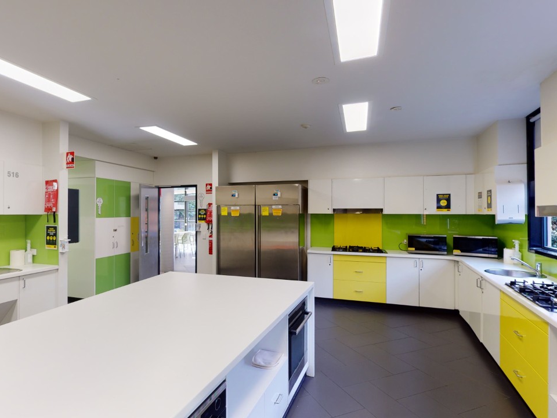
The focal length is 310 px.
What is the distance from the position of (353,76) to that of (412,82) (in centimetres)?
57

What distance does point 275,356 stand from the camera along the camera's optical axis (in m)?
2.10

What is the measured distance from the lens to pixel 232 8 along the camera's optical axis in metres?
1.73

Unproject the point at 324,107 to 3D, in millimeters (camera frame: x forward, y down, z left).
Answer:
(3387, -1089, -476)

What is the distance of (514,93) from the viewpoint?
3158 mm

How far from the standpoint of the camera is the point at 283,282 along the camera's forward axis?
280 centimetres

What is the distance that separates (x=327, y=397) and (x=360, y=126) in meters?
3.16

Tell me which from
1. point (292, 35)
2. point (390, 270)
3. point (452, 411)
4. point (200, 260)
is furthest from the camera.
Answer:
point (200, 260)

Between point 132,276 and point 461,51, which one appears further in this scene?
point 132,276

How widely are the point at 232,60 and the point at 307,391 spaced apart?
107 inches

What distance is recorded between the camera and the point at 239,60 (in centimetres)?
232

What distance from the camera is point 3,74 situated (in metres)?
2.32

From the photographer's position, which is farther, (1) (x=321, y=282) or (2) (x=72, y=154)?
(1) (x=321, y=282)

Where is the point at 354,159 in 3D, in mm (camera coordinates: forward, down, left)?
(5367, -834, -1240)

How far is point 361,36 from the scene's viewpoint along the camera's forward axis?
2104 millimetres

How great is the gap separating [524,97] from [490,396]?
2729 millimetres

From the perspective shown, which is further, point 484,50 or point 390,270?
point 390,270

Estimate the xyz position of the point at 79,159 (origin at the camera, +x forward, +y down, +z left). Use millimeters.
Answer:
(4703, -792, 3208)

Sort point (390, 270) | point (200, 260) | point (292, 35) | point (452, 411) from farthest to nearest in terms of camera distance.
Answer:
point (200, 260)
point (390, 270)
point (452, 411)
point (292, 35)

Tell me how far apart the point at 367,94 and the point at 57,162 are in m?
3.62

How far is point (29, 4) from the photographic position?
157 cm

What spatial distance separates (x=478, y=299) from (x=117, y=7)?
13.7 feet

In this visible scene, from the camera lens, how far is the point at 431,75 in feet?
8.85
